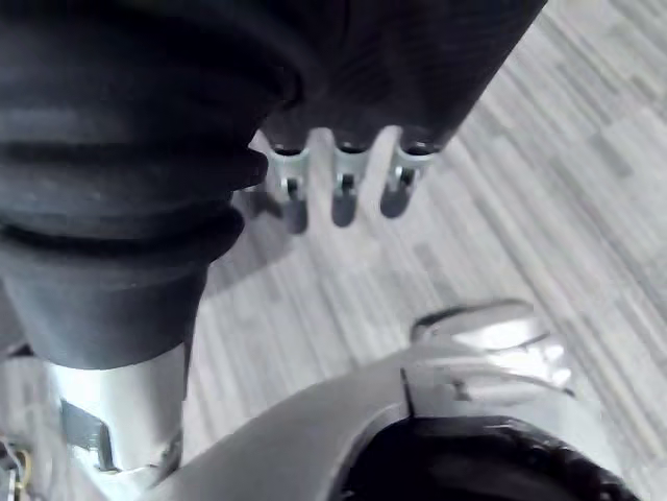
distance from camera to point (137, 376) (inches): 3.2
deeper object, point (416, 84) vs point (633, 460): point (633, 460)
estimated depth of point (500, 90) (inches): 24.4
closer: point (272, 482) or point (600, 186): point (272, 482)
